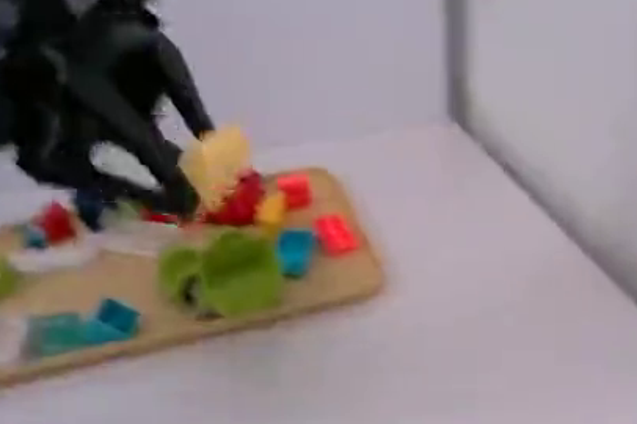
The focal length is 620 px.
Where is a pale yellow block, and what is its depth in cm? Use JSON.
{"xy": [212, 162], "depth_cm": 29.0}
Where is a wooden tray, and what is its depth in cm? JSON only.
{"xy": [349, 278], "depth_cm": 55.9}
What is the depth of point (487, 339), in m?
0.49
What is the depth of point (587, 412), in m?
0.42
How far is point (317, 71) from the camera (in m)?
0.81
